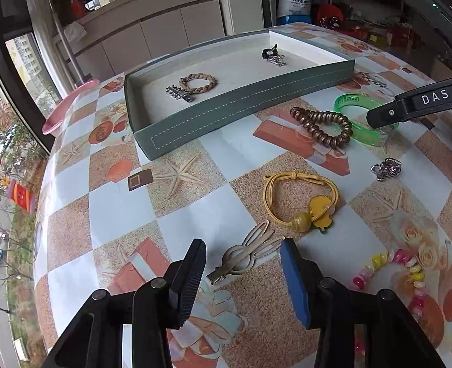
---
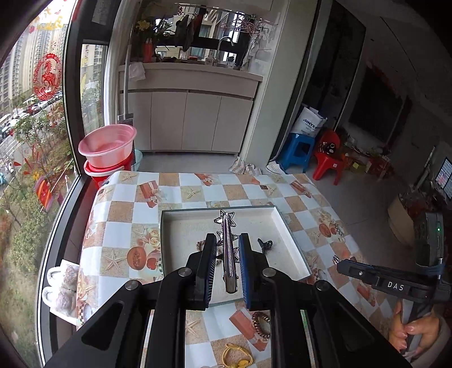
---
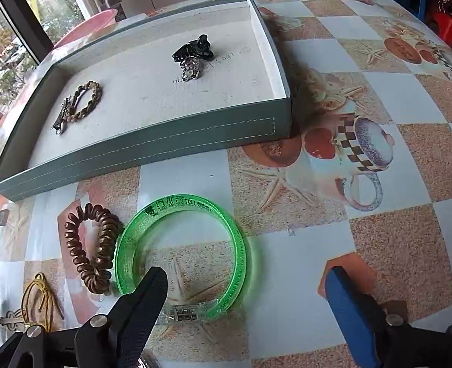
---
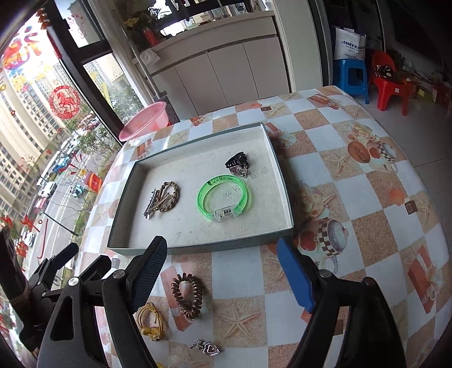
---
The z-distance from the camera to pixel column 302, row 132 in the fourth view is 29.5 cm.
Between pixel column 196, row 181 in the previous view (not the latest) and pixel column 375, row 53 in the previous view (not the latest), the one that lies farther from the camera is pixel column 375, row 53 in the previous view (not the latest).
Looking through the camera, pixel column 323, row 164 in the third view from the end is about 172.2 cm away.
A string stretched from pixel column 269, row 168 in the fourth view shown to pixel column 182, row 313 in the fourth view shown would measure 24.8 cm.
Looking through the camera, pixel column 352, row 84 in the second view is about 151.7 cm away.
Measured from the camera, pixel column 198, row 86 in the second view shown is 118.3 cm away.
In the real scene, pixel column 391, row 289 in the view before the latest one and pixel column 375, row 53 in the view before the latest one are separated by 22.6 cm, point to point.
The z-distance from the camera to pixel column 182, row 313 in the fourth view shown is 18.2 cm.
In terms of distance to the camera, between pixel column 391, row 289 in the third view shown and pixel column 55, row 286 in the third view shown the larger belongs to pixel column 55, row 286 in the third view shown.
